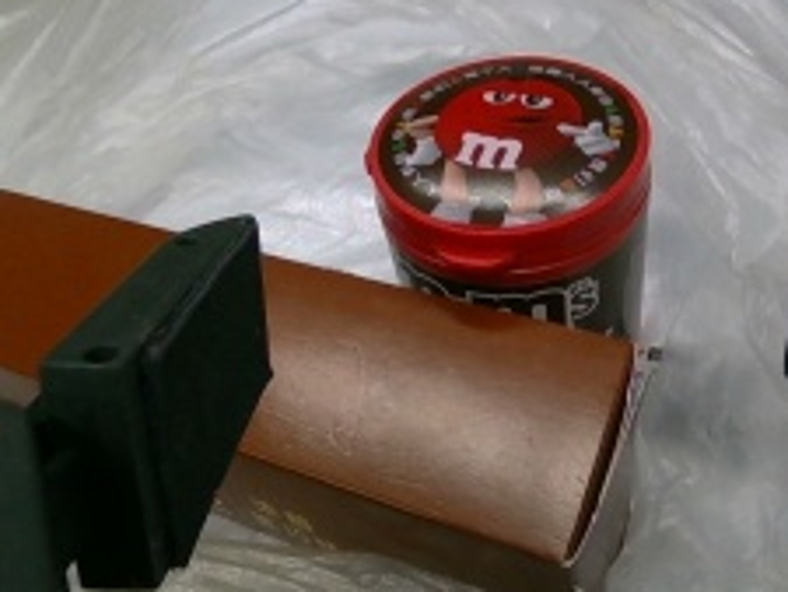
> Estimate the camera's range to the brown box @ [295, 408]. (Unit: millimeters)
151 mm
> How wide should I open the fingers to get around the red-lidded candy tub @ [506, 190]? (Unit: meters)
0.063 m
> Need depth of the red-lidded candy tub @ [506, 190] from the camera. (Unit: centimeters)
15.9 cm
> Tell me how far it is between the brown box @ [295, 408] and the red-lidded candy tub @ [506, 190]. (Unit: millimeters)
61 mm
